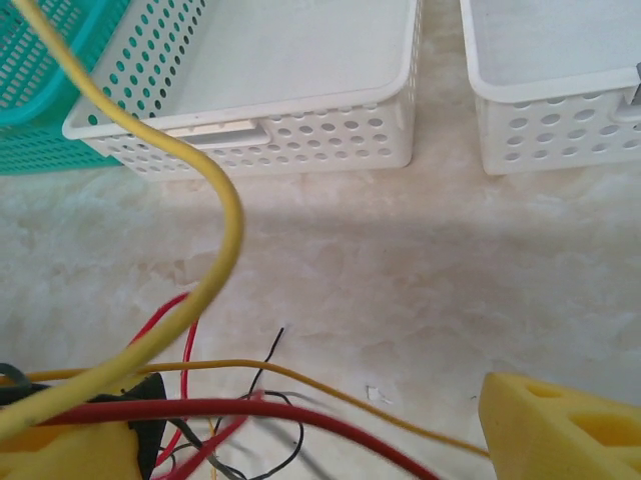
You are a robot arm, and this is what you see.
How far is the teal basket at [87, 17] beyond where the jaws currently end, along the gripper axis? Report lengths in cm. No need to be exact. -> 28 cm
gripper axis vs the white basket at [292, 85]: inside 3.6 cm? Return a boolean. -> false
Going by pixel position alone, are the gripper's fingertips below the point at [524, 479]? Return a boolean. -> false
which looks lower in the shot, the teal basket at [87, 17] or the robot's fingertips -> the robot's fingertips
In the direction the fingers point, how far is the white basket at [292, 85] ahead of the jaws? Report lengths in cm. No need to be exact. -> 31 cm
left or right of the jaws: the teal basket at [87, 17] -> left
